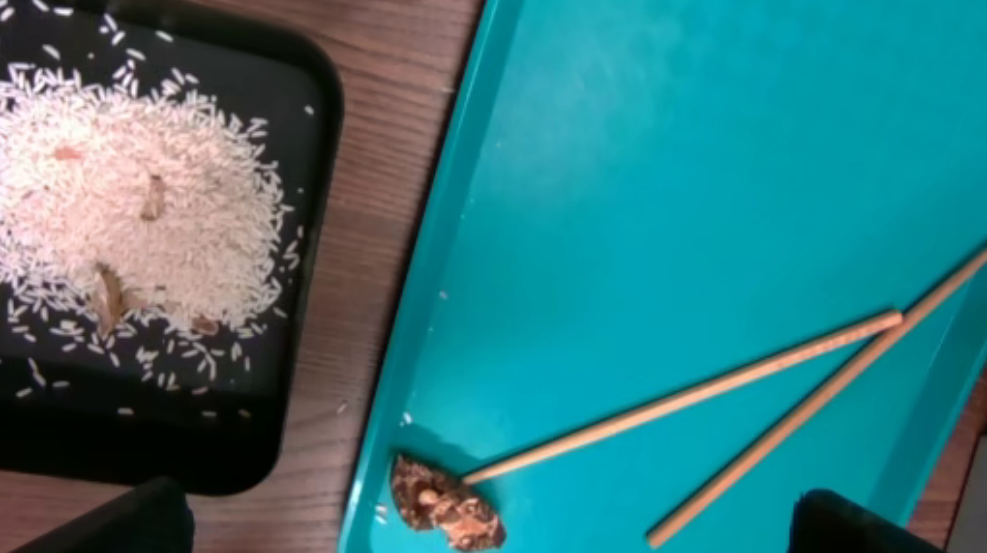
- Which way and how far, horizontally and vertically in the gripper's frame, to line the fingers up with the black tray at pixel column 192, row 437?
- 13.6cm to the left / 11.2cm down.
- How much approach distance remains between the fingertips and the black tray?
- 15.4cm.
